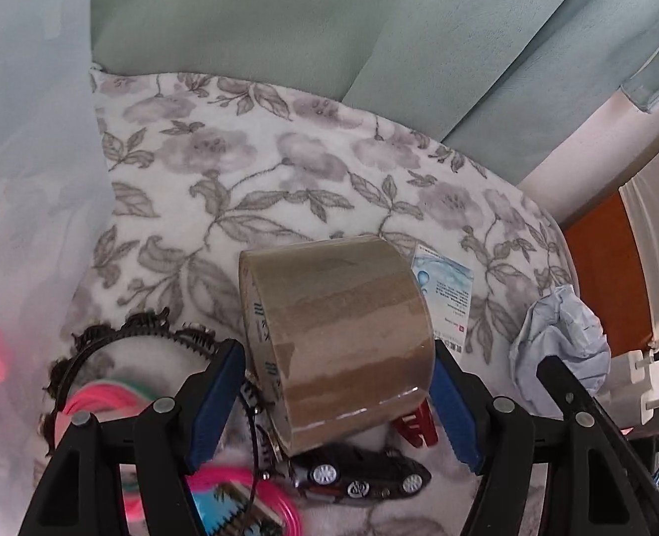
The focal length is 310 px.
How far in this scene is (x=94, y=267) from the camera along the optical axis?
0.475 feet

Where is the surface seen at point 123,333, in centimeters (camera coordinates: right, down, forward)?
(-10.8, 3.5, 13.1)

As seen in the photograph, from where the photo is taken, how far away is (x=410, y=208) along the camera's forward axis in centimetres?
23.8

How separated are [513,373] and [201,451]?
19.9 centimetres

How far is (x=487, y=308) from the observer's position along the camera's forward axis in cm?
21.4

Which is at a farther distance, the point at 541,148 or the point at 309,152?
the point at 541,148

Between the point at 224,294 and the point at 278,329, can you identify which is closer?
the point at 278,329

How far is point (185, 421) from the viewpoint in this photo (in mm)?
69

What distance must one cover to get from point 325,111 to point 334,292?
21.8 cm

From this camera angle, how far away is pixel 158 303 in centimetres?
14.9

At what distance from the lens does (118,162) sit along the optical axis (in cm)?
18.1

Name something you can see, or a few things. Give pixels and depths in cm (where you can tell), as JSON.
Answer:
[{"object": "black headband", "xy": [134, 330], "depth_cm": 13.4}, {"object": "brown packing tape roll", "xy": [338, 321], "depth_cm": 9.3}, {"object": "translucent plastic container", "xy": [10, 172]}, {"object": "picture card", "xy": [238, 520], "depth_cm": 10.7}, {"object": "dark toy car", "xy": [363, 473], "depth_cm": 11.4}, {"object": "floral blanket", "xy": [243, 162], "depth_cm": 21.1}]

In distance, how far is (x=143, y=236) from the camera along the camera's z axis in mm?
164

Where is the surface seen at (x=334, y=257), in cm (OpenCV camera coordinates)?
(0.2, -0.4, 10.8)

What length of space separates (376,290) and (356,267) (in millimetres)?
11

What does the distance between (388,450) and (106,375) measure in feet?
0.520

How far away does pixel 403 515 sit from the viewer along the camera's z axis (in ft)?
0.422

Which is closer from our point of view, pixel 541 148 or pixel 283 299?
pixel 283 299
